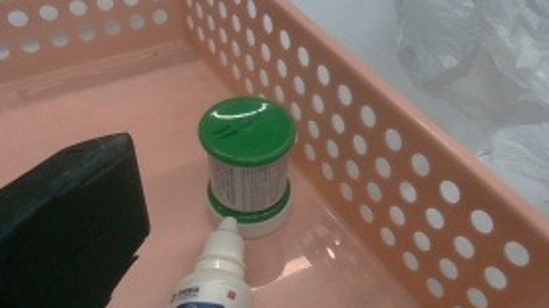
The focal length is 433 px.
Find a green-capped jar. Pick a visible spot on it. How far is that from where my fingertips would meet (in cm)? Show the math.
Where the fingertips would meet: pixel (357, 156), depth ≈ 10.8 cm
Green-capped jar: pixel (247, 167), depth ≈ 16.8 cm
Forward = object depth - fingertip depth = 16.8 - 10.8 = 6.0 cm
Right of the fingertips ≈ -4.0 cm
Down from the fingertips ≈ 0.2 cm
Total distance = sqrt(forward^2 + right^2 + down^2) = sqrt(6.0^2 + (-4.0)^2 + 0.2^2) = 7.2 cm
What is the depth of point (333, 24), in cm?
33.9
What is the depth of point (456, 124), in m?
0.279
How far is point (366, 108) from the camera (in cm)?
17.1
